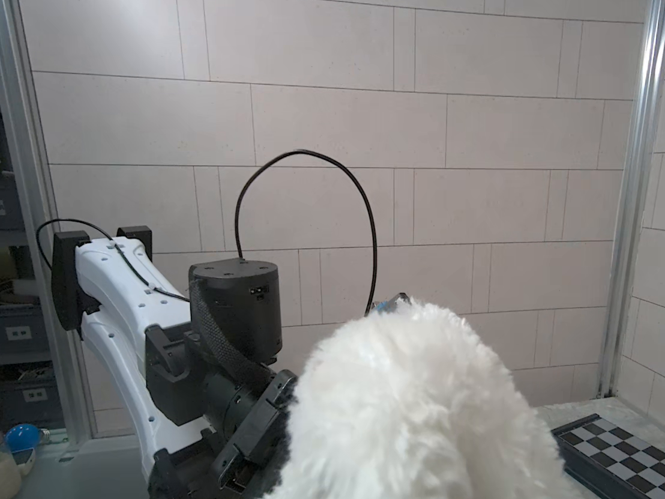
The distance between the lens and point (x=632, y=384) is 29 inches.
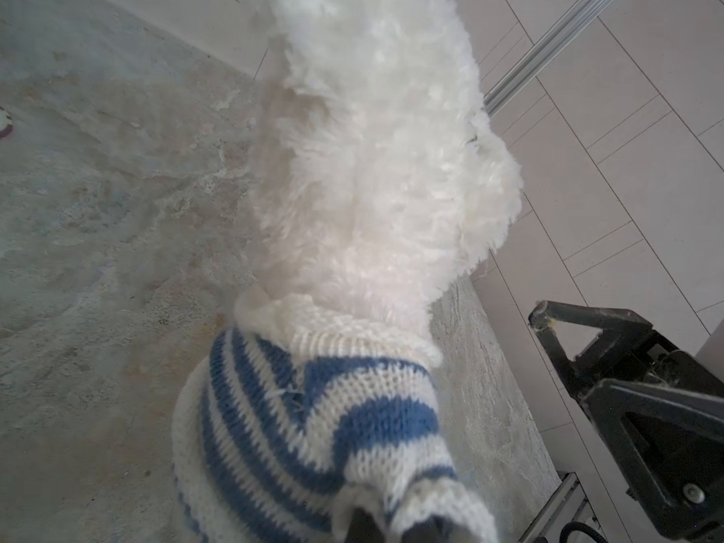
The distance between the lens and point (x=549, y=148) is 27 inches.
